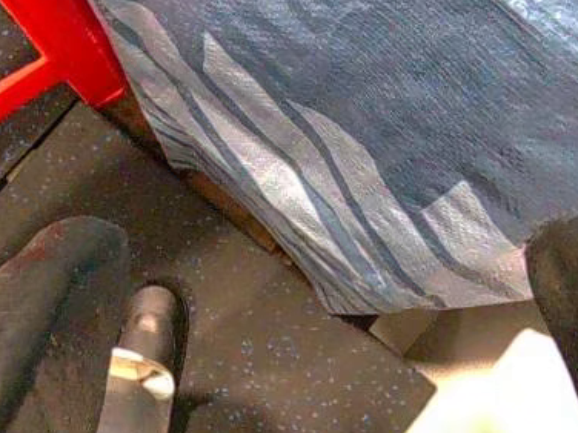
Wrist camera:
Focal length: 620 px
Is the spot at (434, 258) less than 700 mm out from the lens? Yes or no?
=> yes
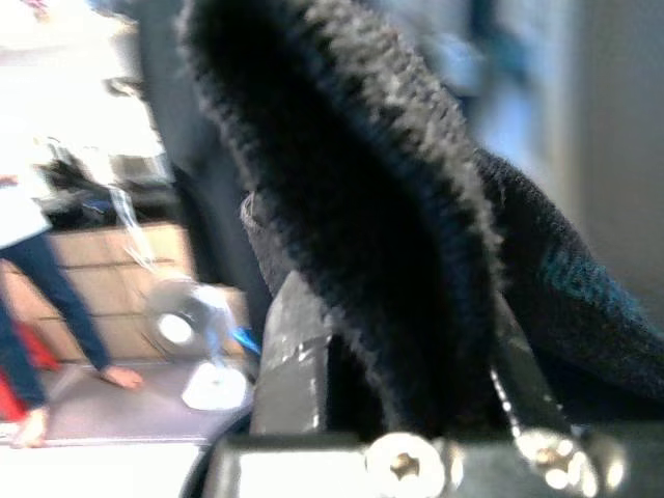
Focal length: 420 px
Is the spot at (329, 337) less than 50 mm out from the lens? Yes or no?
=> no
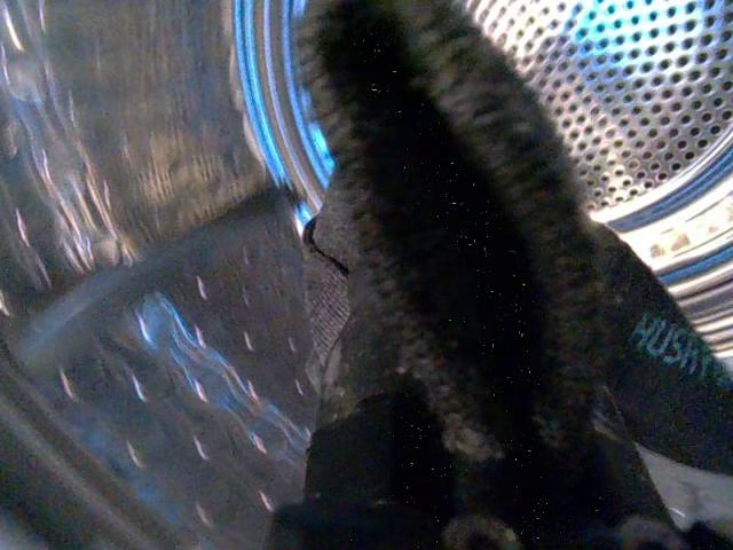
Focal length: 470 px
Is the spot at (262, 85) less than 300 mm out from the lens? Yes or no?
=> no
